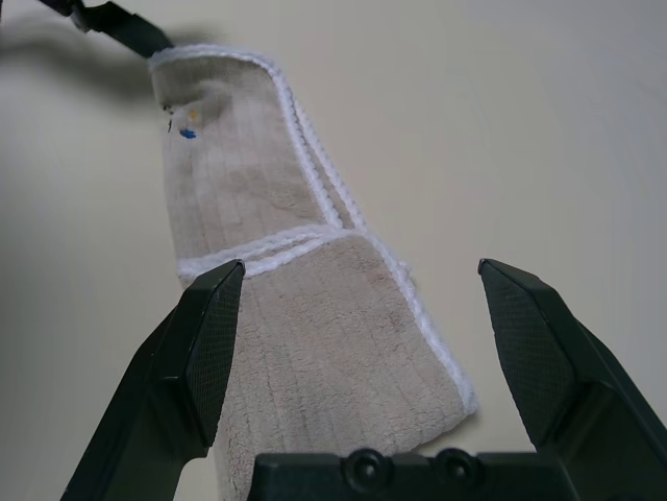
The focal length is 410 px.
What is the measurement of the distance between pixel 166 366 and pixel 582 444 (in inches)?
3.19

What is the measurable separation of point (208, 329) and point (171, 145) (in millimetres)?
215

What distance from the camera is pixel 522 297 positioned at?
0.10 meters

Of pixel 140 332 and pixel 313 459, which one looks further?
pixel 140 332

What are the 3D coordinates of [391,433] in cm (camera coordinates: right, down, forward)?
(2.6, 7.5, 16.8)

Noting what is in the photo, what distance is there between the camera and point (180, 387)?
3.05 inches

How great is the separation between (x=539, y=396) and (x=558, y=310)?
0.062ft

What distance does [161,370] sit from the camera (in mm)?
78

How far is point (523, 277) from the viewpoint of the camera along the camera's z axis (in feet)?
0.35

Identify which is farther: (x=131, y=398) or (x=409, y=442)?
(x=409, y=442)

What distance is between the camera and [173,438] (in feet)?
0.27

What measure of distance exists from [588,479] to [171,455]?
80mm

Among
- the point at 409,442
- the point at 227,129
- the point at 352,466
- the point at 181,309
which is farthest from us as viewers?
the point at 227,129

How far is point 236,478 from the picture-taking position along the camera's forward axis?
153 millimetres

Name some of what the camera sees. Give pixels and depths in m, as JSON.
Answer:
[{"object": "towel", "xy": [303, 314], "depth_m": 0.198}]

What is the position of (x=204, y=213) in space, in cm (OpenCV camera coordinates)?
(-7.2, -2.1, 24.1)

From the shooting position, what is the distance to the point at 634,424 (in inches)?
2.61

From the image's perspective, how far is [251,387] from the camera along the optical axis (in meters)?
0.17
